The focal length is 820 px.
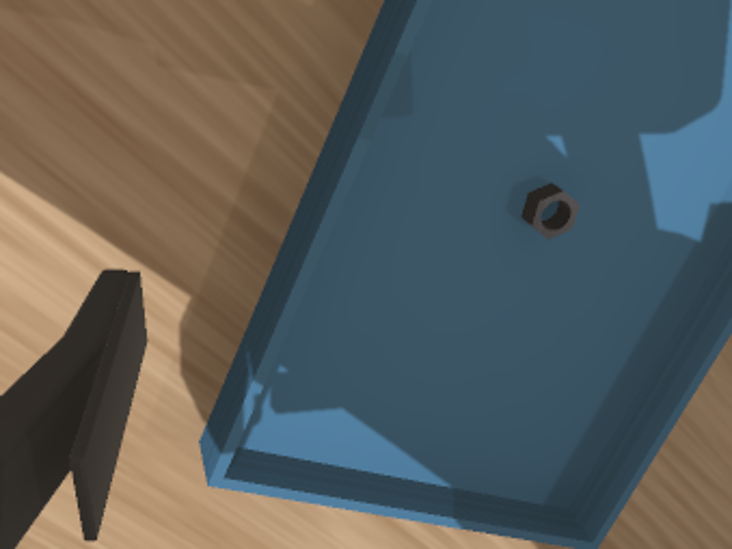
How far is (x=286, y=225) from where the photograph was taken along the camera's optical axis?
0.545 feet

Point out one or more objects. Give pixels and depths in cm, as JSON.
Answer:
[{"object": "tray", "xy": [603, 72], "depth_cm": 16.9}, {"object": "nut", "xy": [558, 219], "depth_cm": 17.9}]

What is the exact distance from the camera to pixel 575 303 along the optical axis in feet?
0.637

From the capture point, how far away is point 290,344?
176 mm

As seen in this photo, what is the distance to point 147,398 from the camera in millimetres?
175

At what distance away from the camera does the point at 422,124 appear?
162mm

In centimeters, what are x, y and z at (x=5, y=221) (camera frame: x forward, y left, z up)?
(14.8, 6.8, 1.0)

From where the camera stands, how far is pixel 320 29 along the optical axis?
15.0 cm

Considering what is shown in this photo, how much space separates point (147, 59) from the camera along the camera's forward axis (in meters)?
0.143

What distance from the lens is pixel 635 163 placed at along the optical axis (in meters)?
0.182
